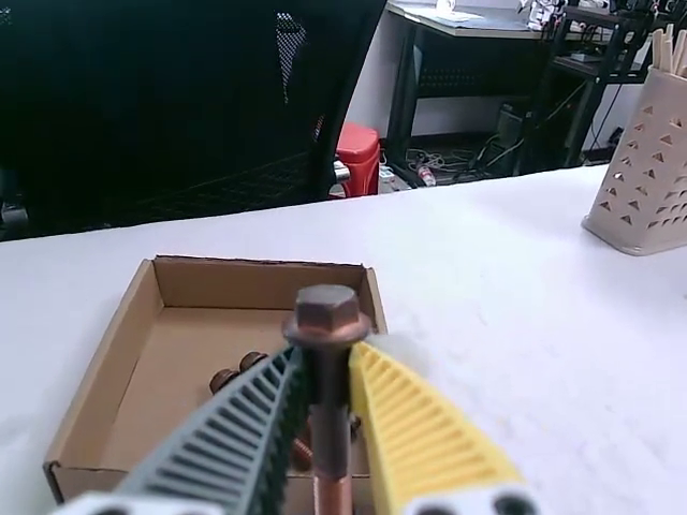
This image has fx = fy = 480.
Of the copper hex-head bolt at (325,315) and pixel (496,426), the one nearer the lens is the copper hex-head bolt at (325,315).
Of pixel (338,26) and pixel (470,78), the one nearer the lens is pixel (338,26).
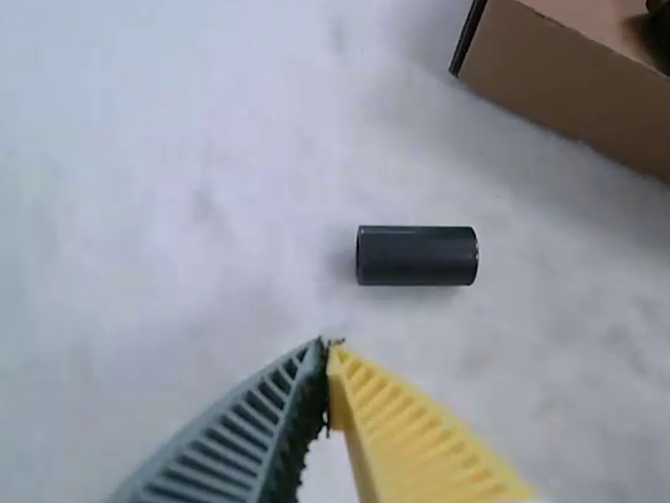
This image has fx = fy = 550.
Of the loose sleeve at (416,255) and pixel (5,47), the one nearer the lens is the loose sleeve at (416,255).
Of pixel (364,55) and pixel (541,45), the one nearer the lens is pixel (541,45).
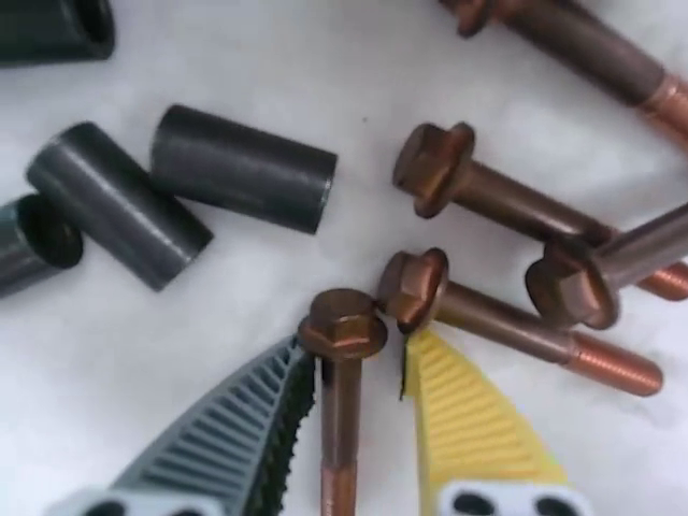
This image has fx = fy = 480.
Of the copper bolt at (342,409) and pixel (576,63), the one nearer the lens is pixel (576,63).
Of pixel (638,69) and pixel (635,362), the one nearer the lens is pixel (638,69).
